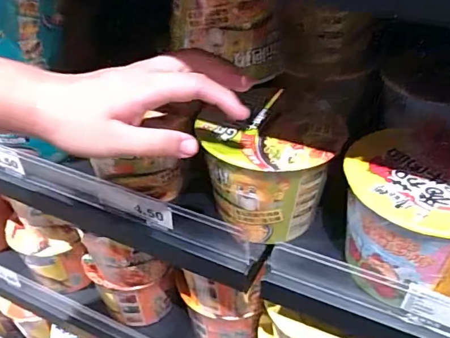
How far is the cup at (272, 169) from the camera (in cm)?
44.2
